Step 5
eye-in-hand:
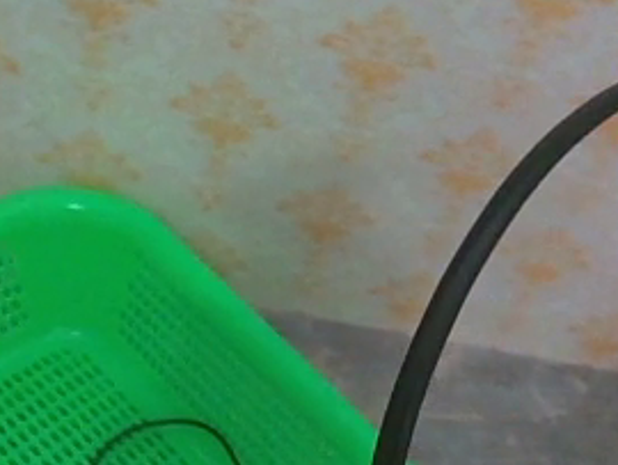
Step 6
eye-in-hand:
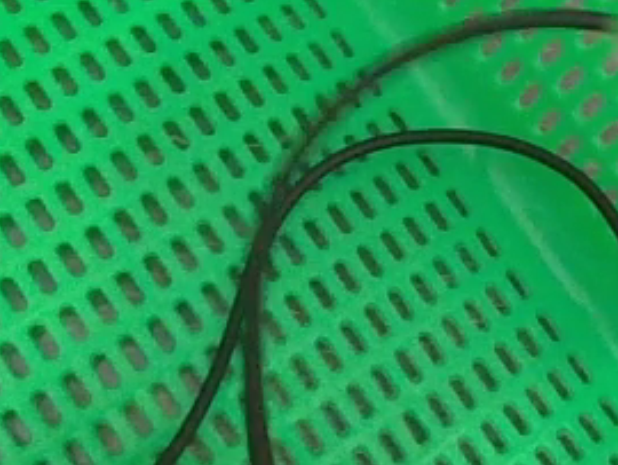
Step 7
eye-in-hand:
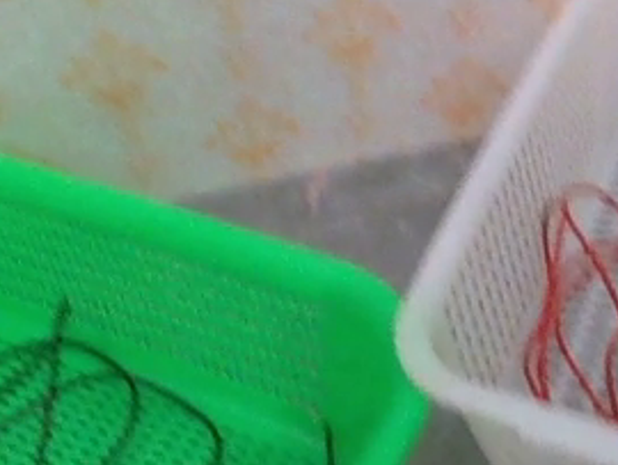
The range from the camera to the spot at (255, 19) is 530 millimetres.
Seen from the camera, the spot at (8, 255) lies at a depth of 502 millimetres.
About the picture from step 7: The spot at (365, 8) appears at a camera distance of 539 millimetres.
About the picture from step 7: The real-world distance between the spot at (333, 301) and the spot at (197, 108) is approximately 210 millimetres.
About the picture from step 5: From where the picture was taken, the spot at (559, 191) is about 524 millimetres away.
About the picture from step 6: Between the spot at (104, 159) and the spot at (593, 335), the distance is 116 millimetres.
